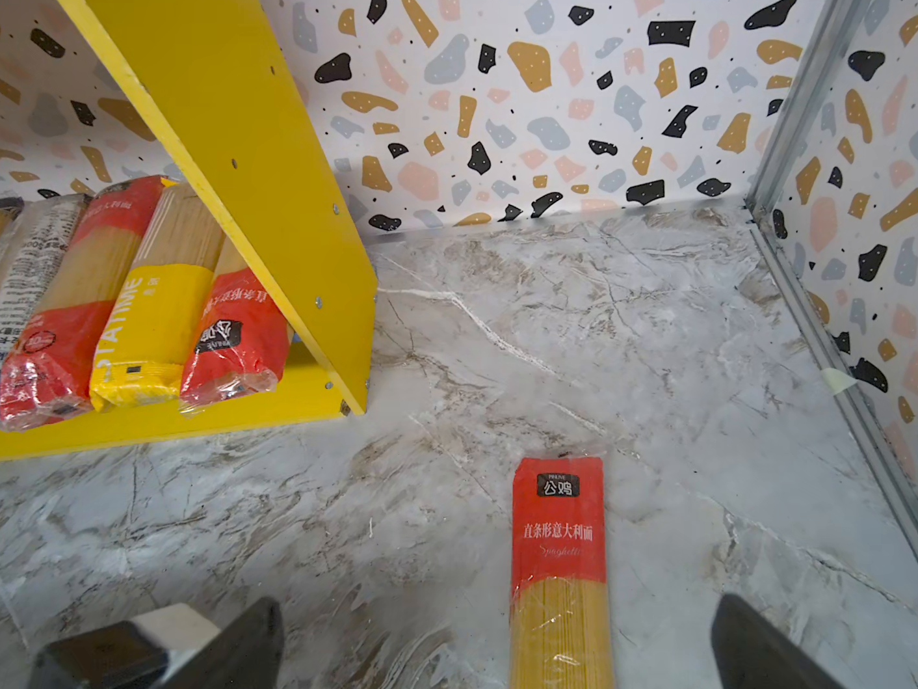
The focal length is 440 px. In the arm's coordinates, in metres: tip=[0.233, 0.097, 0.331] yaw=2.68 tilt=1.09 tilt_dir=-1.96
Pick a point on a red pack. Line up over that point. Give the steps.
Red pack: pixel (562, 688)
Spot straight below the gripper: (546, 674)
Gap right in the picture ≈ 0.012 m
Gap up in the picture ≈ -0.009 m
Picture right, in the arm's axes = (cos(yaw), sin(yaw)) = (cos(2.68), sin(2.68)) = (-0.895, 0.445)
Picture up, in the arm's axes = (-sin(yaw), cos(yaw)) = (-0.445, -0.895)
Move = gap right × picture right + gap up × picture up = 0.012 × (-0.895, 0.445) + (-0.009) × (-0.445, -0.895) = (-0.007, 0.013) m
Goal = tip + move = (0.233, 0.097) + (-0.007, 0.013) = (0.226, 0.110) m
Distance to move = √((-0.007)² + 0.013²) = 0.015 m
Lined up before moving (within 0.02 m)? 0.015 < 0.02, so yes
